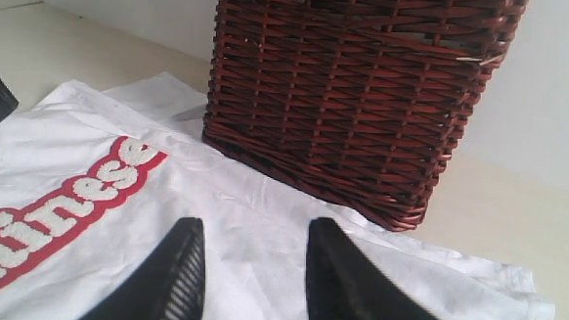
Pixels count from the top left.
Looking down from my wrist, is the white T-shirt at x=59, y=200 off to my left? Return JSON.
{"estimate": true}
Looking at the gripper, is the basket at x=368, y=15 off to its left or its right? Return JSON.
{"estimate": "right"}
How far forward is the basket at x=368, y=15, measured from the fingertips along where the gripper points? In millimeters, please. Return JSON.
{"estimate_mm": 335}
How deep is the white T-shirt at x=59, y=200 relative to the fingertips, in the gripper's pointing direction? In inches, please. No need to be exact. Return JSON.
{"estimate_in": 11}
